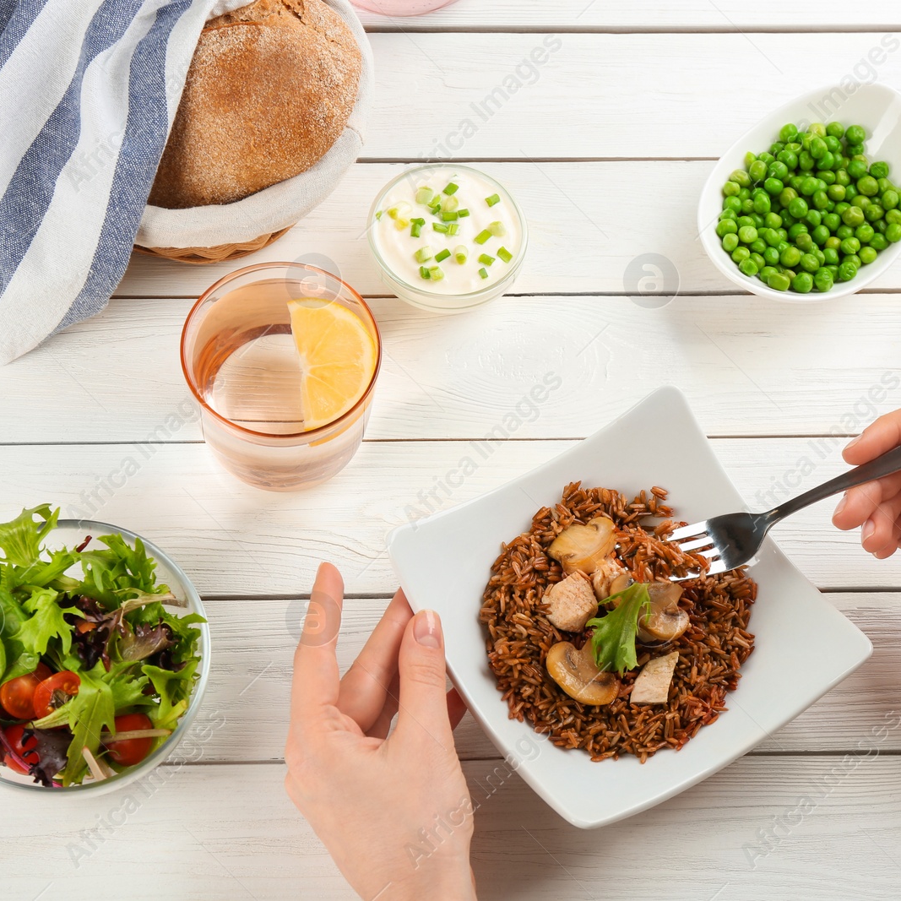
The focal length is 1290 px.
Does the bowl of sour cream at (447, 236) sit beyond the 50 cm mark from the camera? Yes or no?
Yes

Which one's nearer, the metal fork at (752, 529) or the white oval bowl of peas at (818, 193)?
The metal fork

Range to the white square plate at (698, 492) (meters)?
Around 0.670 m

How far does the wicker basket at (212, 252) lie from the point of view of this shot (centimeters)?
Around 70.2 cm

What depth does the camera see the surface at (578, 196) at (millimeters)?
Around 770 mm

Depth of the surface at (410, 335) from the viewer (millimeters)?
Around 742 mm

